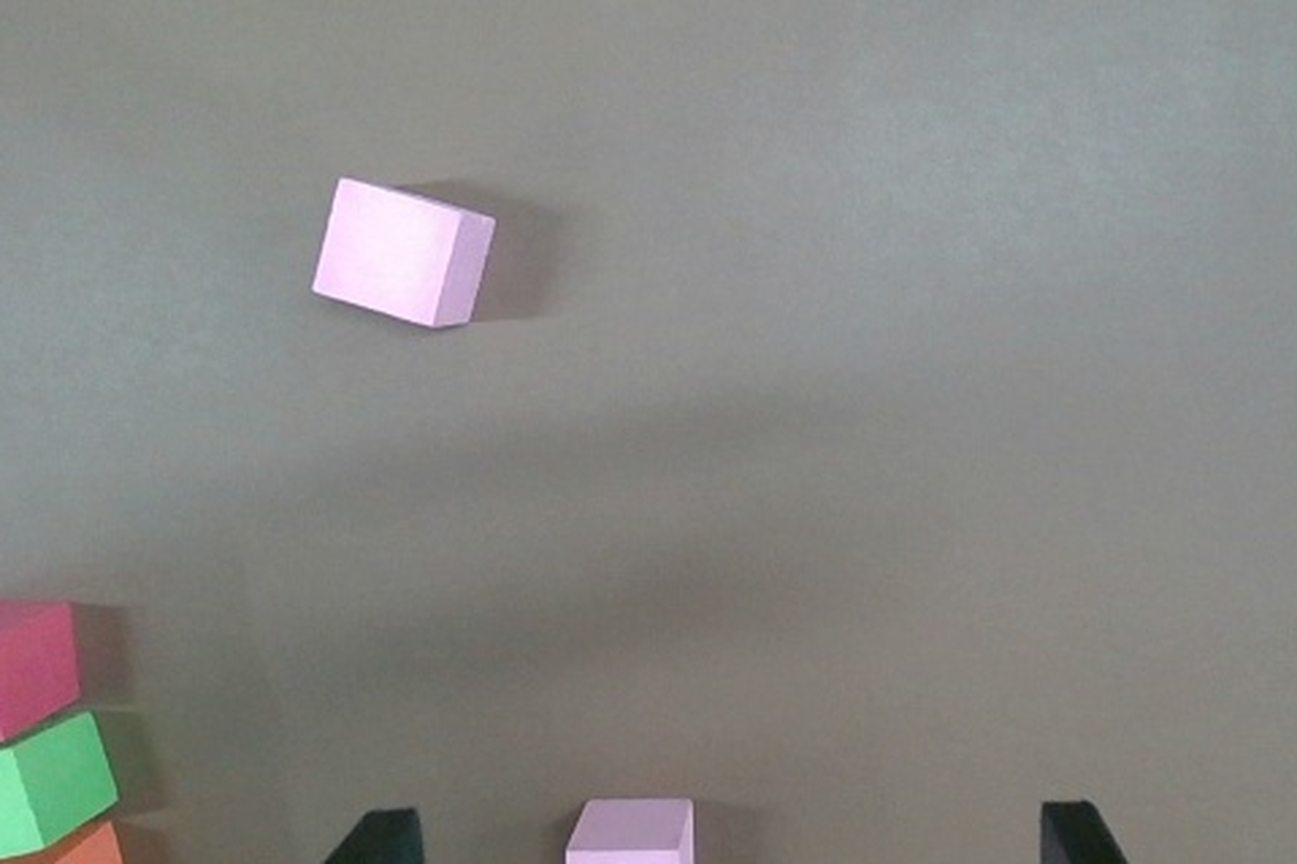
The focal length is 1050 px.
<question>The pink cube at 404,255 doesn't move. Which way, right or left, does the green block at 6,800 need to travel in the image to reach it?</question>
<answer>Right.</answer>
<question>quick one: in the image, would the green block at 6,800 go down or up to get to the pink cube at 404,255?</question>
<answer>Up.</answer>
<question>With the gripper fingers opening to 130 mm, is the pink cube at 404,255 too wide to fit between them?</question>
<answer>No.</answer>
